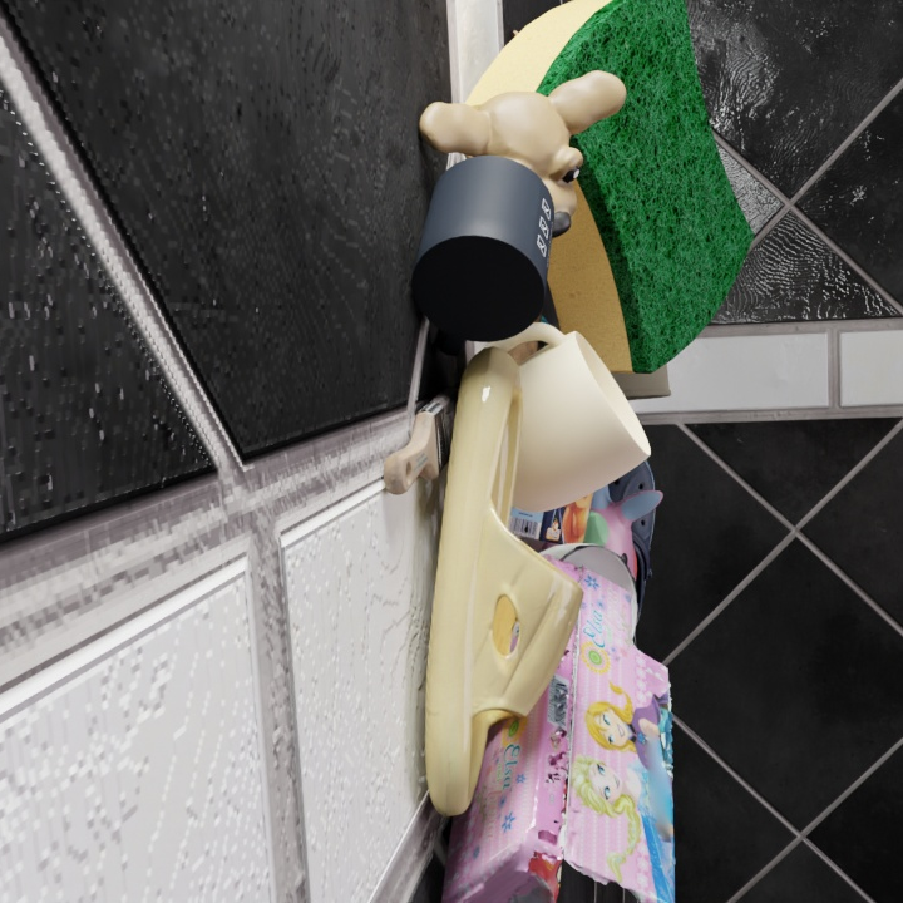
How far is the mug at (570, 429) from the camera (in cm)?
74.5
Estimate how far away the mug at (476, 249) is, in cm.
64.6
